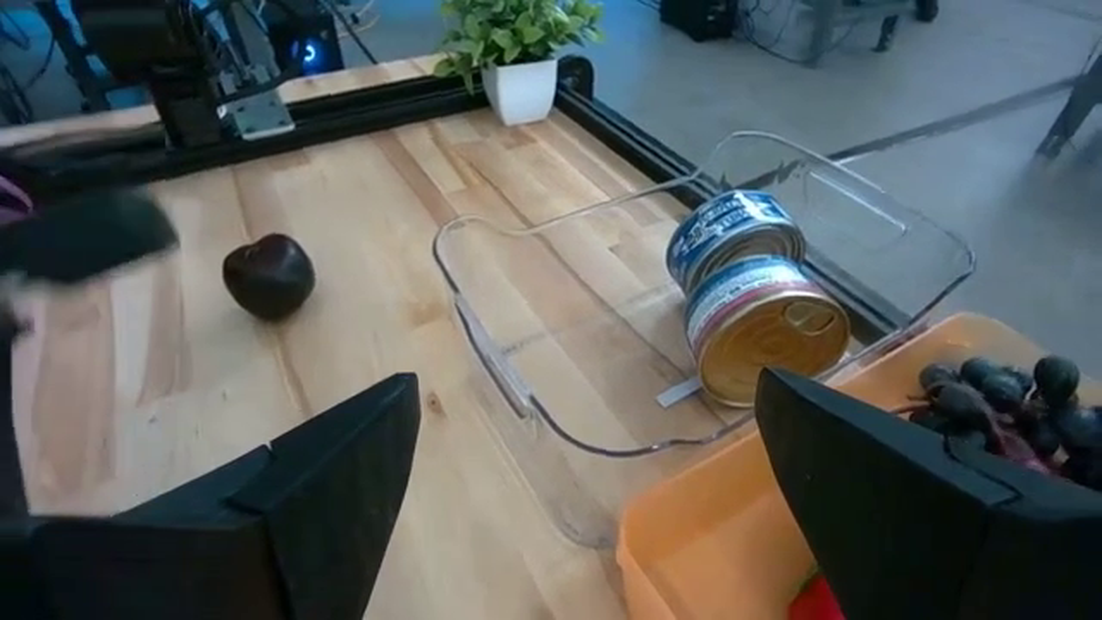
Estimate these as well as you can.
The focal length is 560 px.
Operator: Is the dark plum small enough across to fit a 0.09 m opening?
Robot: yes
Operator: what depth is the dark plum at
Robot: approximately 0.364 m
